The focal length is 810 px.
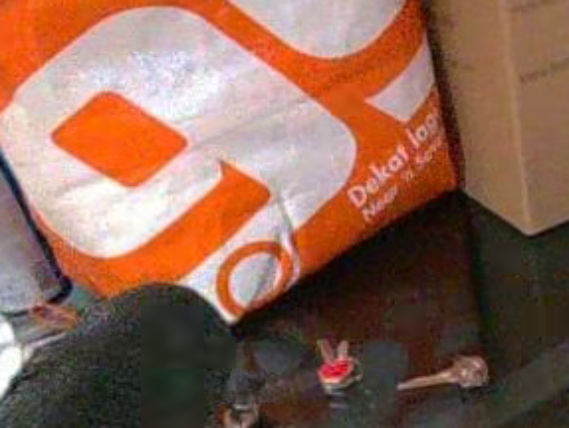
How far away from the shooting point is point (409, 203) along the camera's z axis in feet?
2.012

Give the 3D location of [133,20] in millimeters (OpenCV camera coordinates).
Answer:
(-83, -109, 481)

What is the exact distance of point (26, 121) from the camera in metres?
0.501

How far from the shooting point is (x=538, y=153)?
0.545 meters

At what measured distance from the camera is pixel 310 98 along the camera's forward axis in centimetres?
53.1

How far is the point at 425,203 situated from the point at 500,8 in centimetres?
18.8

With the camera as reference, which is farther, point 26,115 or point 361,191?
point 361,191

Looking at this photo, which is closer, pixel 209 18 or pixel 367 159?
pixel 209 18

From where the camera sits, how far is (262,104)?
518mm

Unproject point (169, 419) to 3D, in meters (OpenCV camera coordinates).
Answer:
(-0.012, 0.022, 0.087)

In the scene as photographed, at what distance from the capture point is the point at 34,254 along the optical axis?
0.646 m

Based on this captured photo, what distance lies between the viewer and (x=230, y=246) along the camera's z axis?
540 millimetres

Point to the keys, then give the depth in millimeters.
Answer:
(328, 373), 490 millimeters

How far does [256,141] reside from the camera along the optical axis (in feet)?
1.719

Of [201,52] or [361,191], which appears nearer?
[201,52]

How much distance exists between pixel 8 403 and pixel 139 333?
0.63 inches

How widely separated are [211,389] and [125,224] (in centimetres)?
43.2

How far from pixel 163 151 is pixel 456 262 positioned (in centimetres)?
21.8
